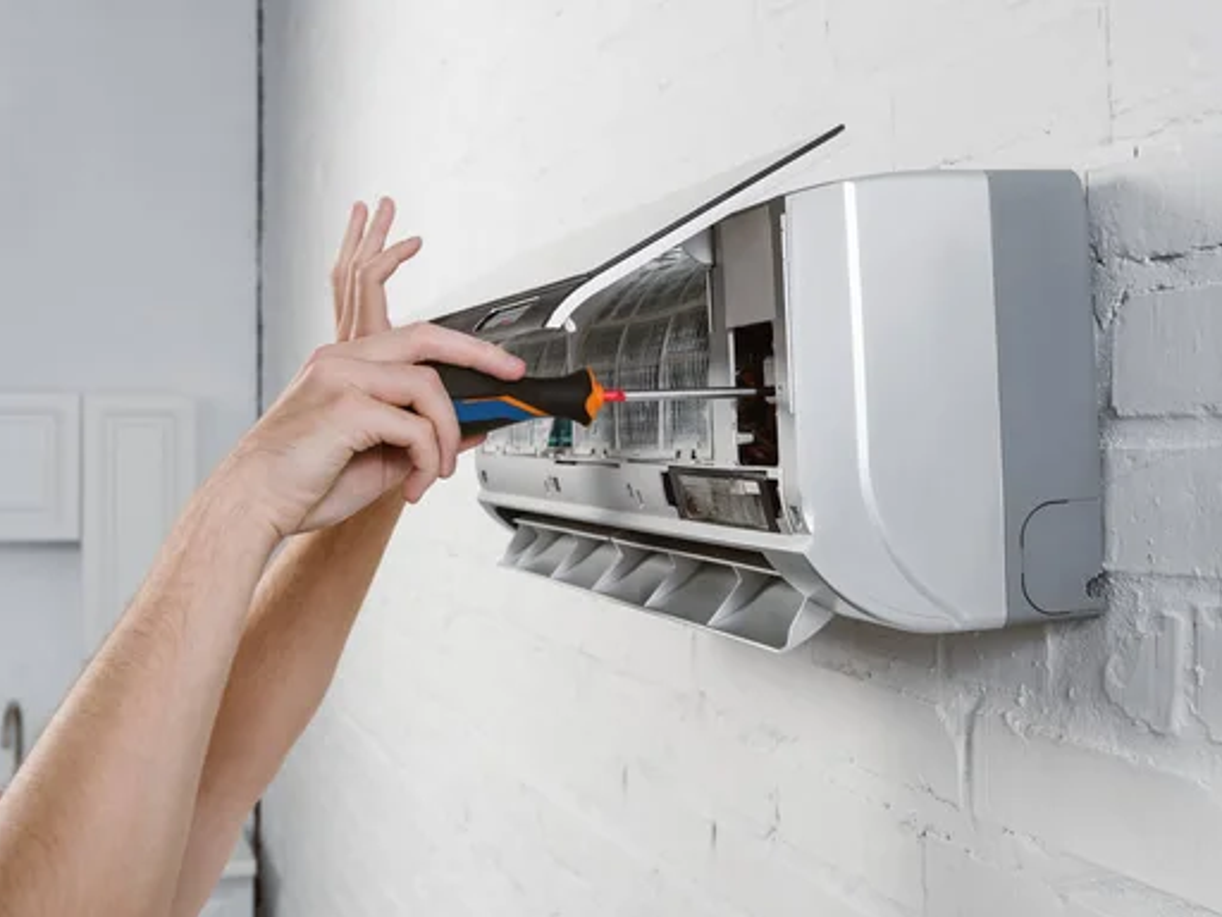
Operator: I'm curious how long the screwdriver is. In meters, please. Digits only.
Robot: 0.21
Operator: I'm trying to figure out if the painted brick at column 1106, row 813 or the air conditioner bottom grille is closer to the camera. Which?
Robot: painted brick
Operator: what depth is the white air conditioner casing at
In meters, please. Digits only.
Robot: 1.42
